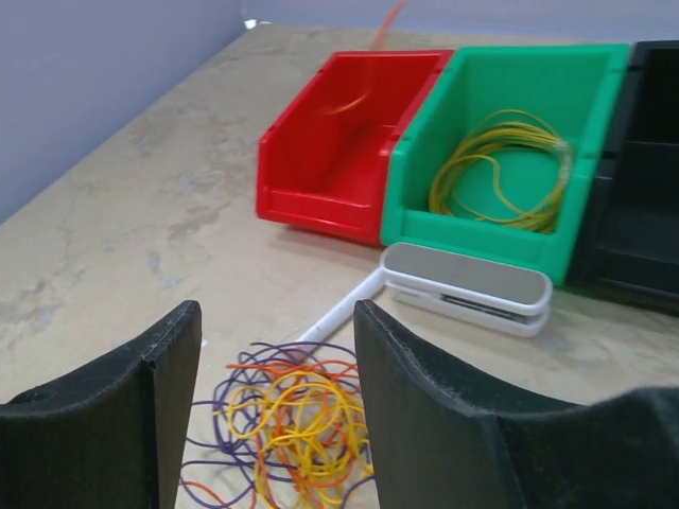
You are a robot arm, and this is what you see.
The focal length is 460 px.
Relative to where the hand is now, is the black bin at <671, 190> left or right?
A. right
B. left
A
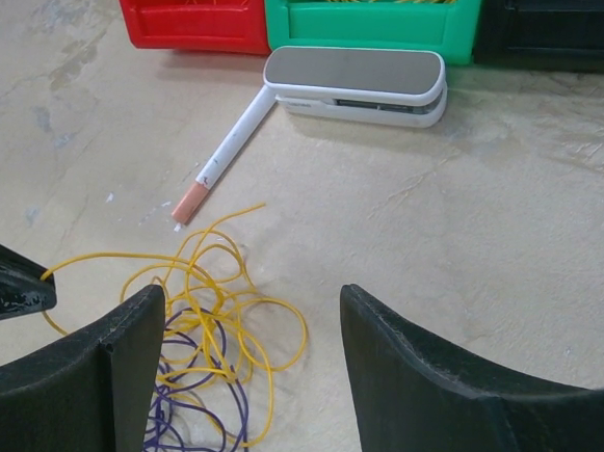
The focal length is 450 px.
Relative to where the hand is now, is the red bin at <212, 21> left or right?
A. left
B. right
A
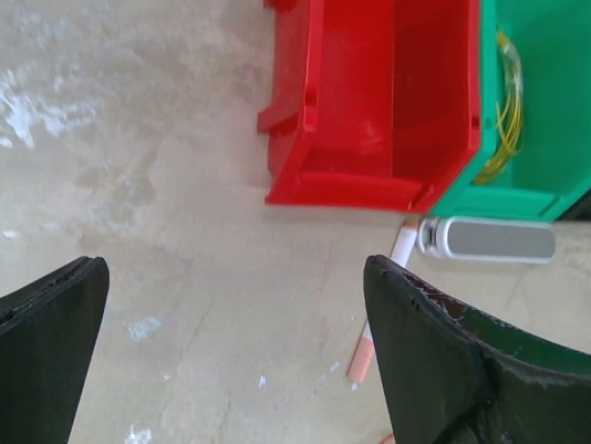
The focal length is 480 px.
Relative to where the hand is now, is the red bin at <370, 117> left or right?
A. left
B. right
B
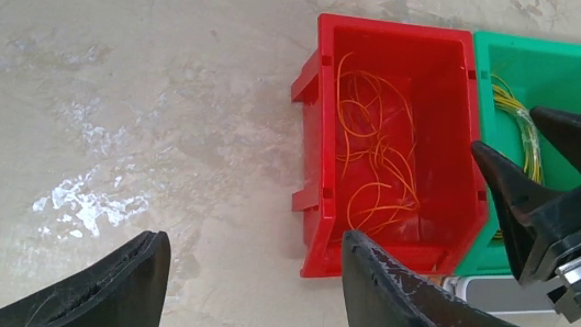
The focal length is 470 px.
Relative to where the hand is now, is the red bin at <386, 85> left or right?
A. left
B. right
B
